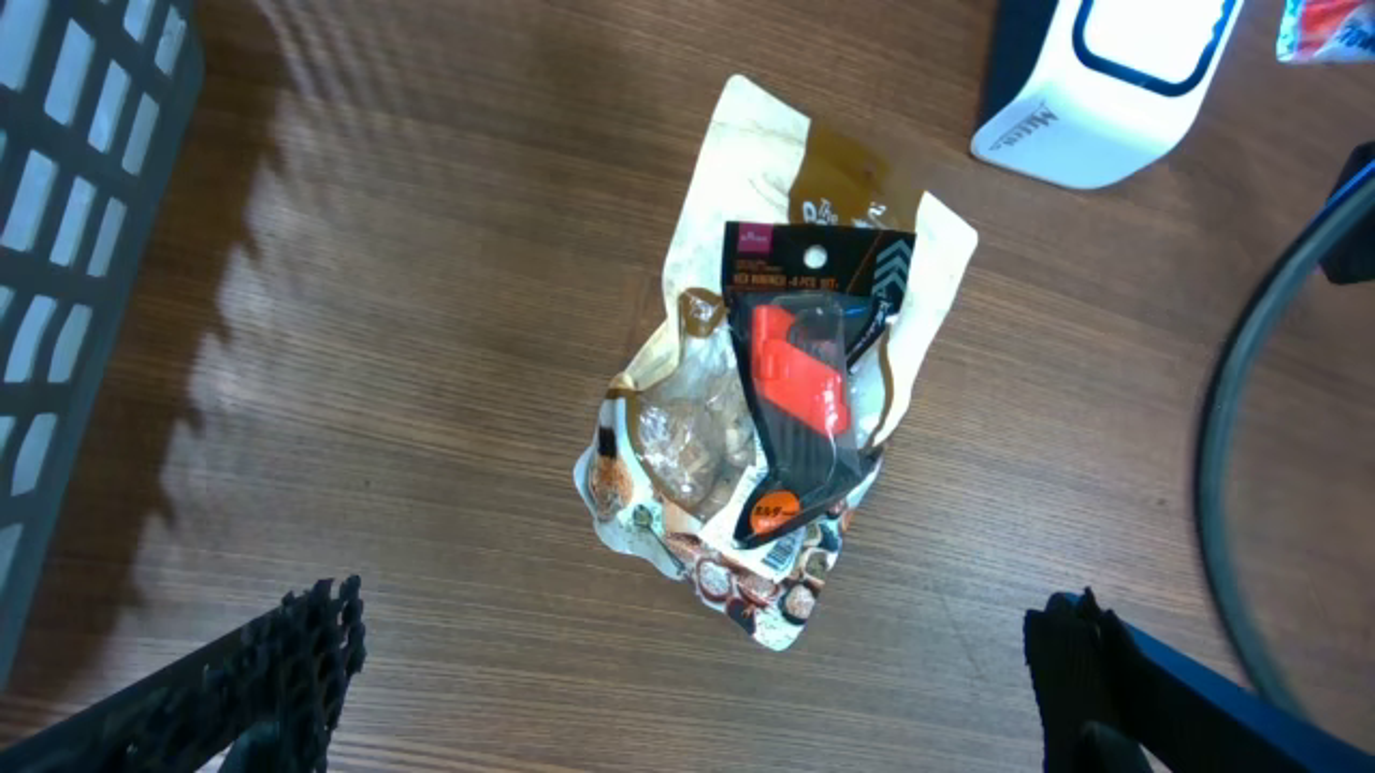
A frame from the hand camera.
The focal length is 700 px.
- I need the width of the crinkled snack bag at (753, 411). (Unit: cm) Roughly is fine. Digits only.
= 12
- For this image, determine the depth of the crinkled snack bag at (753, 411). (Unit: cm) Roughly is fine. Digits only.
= 29
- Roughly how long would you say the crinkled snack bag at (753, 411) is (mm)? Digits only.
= 217
